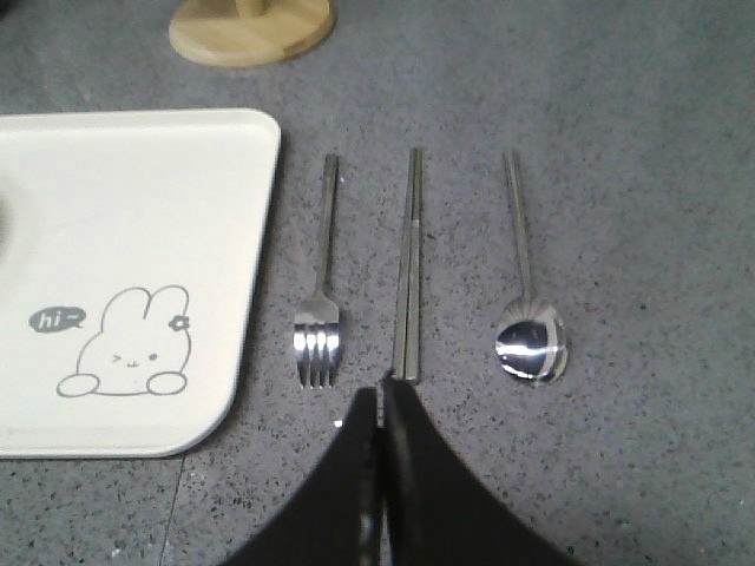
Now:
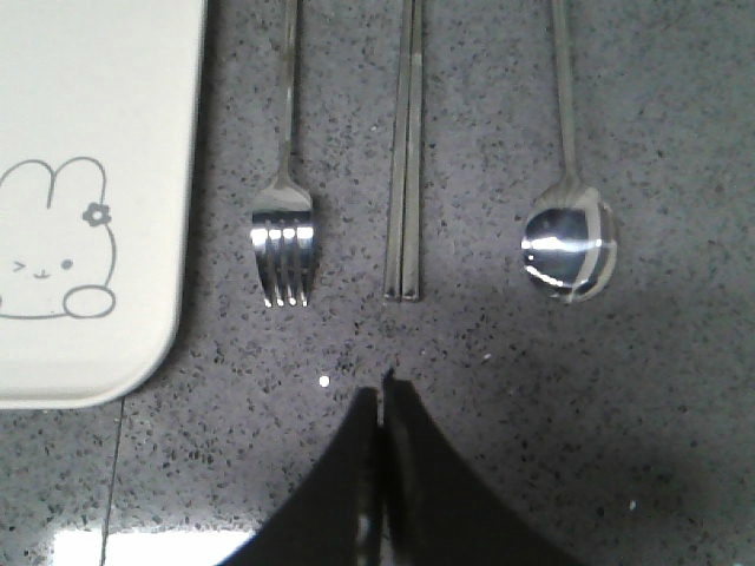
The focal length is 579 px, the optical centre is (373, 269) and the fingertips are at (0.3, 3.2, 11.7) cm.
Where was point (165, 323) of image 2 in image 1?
[224, 396]
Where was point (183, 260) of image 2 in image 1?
[241, 353]
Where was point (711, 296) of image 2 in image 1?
[646, 381]
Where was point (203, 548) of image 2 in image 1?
out of view
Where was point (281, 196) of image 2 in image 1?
[316, 306]
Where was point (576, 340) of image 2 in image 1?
[542, 413]
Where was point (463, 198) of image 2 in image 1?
[451, 313]
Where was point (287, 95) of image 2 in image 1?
[323, 245]
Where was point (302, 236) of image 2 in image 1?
[331, 334]
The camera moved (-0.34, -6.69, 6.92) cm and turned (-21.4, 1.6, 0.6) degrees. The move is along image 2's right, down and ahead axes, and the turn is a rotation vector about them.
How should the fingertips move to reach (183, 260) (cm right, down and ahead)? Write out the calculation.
In image 1: (241, 353)
Lens distortion: small
With the camera's turn undone = (241, 353) rotated by (21.4, -1.6, -0.6) degrees = (221, 135)
Disparity in y = 135 - 260 = -125 px
Pixels from centre = 135 - 269 = -134 px
Depth = (focal length × move down - pixels from centre × move ahead) / disparity = (579 × (-6.69) - (-134) × 6.92) / (-125) = (-3873.51 - (-927.28)) / (-125) = -2946.23 / (-125) = 23.6 cm
Right of the camera = (x - centre x) × depth / focal length = (183 - 373) × 23.6 / 579 = -7.7 cm
Down from the camera = (y - centre y) × depth / focal length = (260 - 269) × 23.6 / 579 = -0.4 cm
From the fingertips = (right, down, depth) - fingertips = (-7.7, -0.4, 23.6) - (0.3, 3.2, 11.7) = (-8.0, -3.6, 11.9) cm
Between the fingers? no
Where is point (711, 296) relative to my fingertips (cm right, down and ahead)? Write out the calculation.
In image 1: (646, 381)
Lens distortion: small
With the camera's turn undone = (646, 381) rotated by (21.4, -1.6, -0.6) degrees = (626, 159)
Disparity in y = 159 - 296 = -137 px
Pixels from centre = 159 - 269 = -110 px
Depth = (focal length × move down - pixels from centre × move ahead) / disparity = (579 × (-6.69) - (-110) × 6.92) / (-137) = (-3873.51 - (-761.2)) / (-137) = -3112.31 / (-137) = 22.7 cm
Right of the camera ≈ 13.1 cm
Down from the camera ≈ 1.1 cm
From the fingertips = (right, down, depth) - fingertips = (13.1, 1.1, 22.7) - (0.3, 3.2, 11.7) = (12.8, -2.1, 11.0) cm
Between the fingers? no
